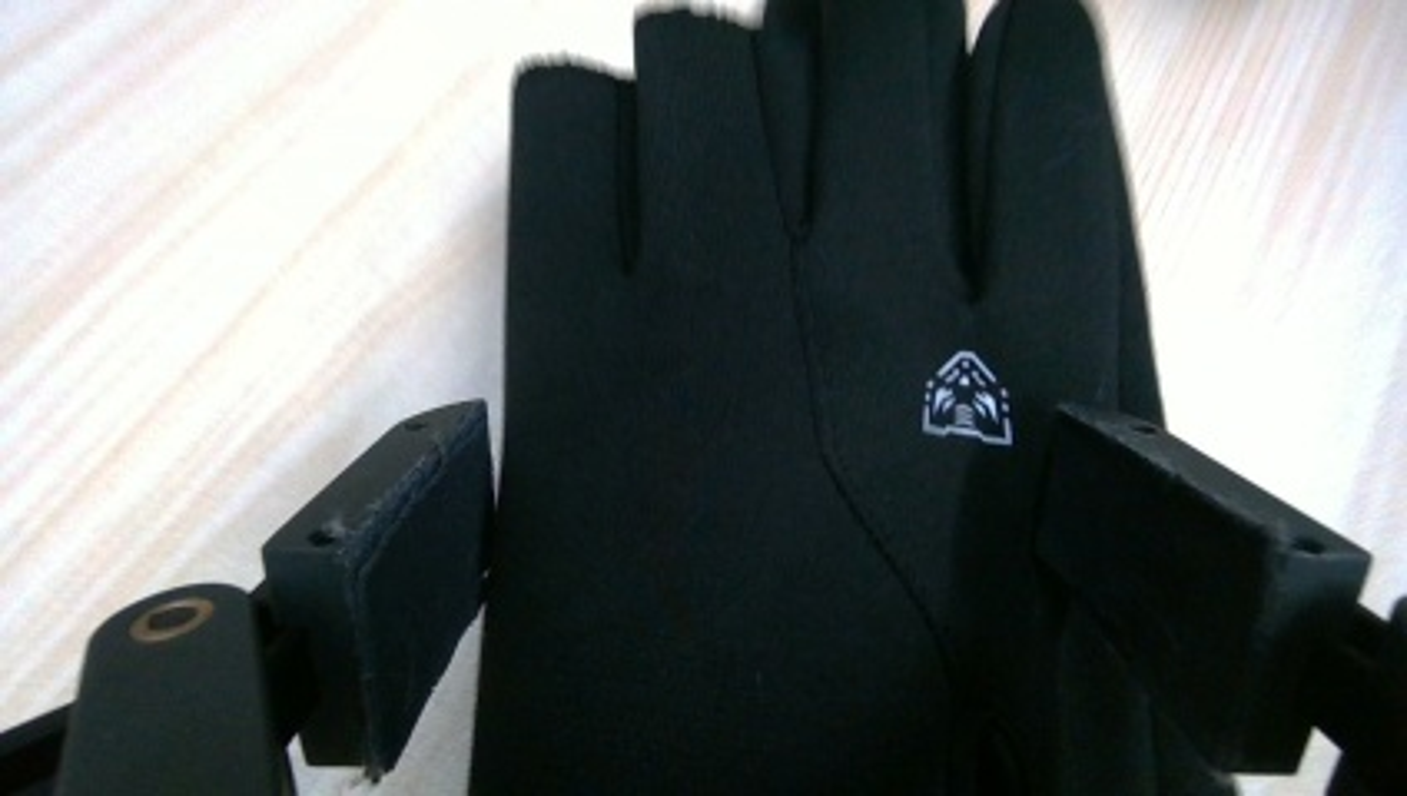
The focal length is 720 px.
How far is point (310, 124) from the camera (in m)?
0.14
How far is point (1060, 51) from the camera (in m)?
0.12
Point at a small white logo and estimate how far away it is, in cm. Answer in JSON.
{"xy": [963, 396], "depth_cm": 9.7}
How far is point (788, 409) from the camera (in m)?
0.10
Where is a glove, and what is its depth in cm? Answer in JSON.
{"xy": [827, 283], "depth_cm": 10.0}
